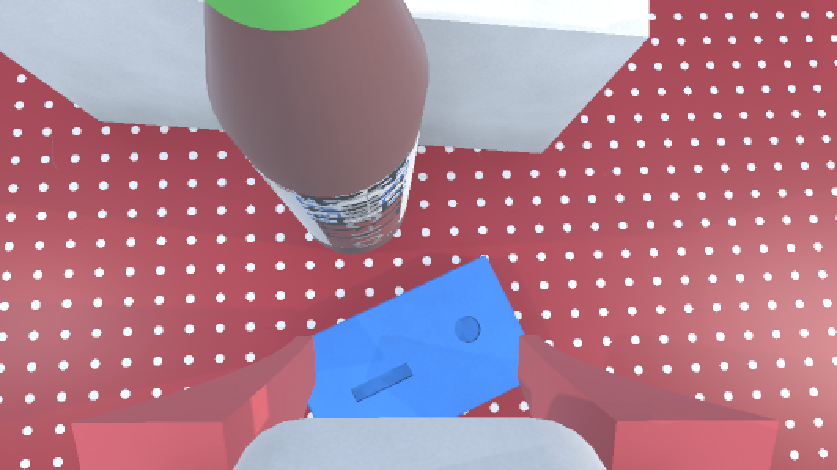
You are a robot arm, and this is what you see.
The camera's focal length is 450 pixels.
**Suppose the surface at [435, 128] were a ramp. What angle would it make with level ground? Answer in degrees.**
90°

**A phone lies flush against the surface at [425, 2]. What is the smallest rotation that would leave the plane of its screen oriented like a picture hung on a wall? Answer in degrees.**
90°

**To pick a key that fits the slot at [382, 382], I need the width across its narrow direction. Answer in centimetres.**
0.6 cm

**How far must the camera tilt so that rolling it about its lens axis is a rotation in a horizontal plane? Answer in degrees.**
12°

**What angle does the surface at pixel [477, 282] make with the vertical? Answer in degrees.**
90°

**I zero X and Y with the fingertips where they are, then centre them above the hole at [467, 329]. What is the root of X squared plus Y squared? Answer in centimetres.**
2.6 cm

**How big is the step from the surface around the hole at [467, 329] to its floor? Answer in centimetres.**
0.4 cm

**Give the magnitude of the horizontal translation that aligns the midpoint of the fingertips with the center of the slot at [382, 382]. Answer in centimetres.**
1.7 cm

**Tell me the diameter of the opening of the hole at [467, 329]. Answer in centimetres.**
1.1 cm

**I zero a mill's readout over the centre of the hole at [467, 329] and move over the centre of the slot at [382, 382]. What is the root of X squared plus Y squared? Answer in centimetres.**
4.2 cm

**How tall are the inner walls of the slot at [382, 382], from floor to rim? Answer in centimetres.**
0.4 cm

